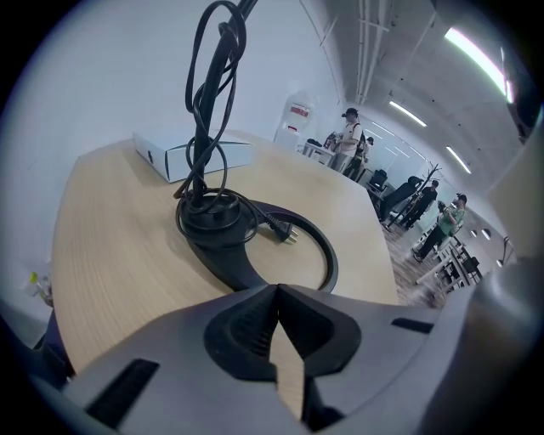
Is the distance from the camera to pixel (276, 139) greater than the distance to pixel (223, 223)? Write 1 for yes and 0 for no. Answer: 1
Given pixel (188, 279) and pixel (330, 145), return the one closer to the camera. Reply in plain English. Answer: Pretty sure it's pixel (188, 279).
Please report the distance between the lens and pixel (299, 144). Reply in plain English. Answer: That's 1.41 metres.
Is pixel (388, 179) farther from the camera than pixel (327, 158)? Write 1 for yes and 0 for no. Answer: 1
